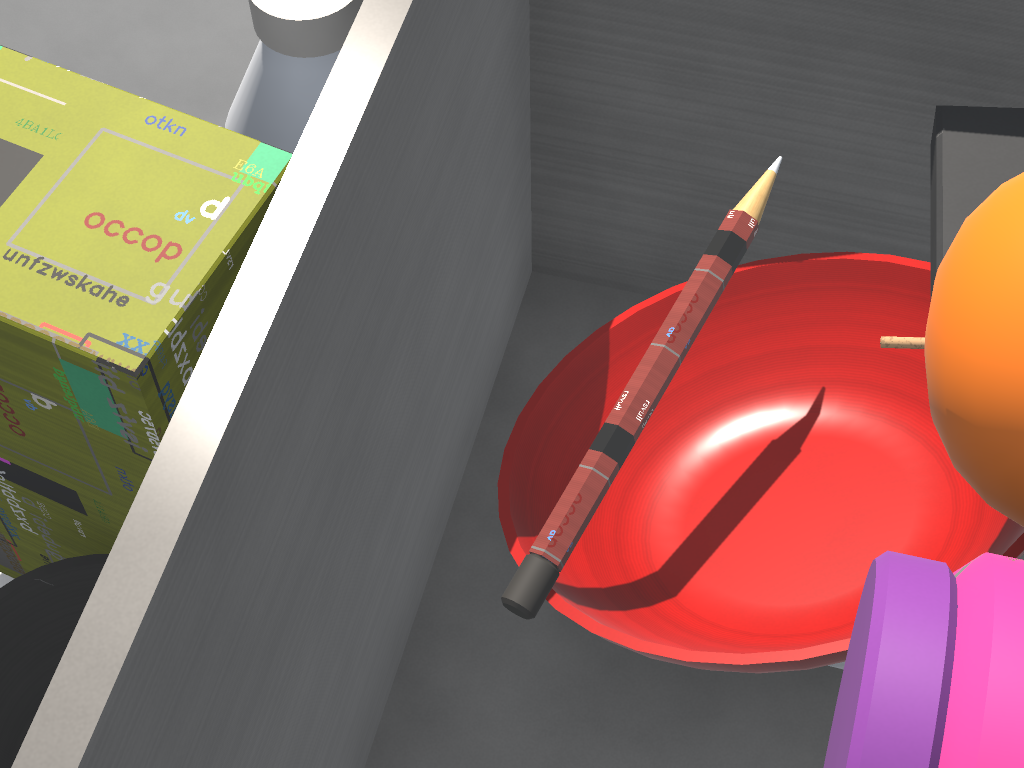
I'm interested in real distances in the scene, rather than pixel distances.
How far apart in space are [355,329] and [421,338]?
69 millimetres

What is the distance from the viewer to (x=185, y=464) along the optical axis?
0.295 meters

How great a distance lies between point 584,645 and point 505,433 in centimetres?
8.1

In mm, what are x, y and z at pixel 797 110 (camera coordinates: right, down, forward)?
(85, -81, 490)

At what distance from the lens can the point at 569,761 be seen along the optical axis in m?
0.490

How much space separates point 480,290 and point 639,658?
123mm

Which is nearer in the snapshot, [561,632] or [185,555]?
[185,555]

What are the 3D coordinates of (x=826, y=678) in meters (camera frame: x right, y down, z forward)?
(0.096, 0.090, 0.503)

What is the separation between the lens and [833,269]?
1.487 ft

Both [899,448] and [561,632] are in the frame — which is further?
[561,632]

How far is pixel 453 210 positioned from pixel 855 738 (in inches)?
8.30

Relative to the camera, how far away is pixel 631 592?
416 millimetres

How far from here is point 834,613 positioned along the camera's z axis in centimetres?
39.9

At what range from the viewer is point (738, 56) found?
478 mm

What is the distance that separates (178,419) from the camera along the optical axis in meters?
0.301

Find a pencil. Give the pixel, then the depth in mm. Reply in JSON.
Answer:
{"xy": [636, 403], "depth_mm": 400}

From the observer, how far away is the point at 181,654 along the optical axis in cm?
30.3

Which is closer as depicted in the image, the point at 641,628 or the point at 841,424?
the point at 641,628
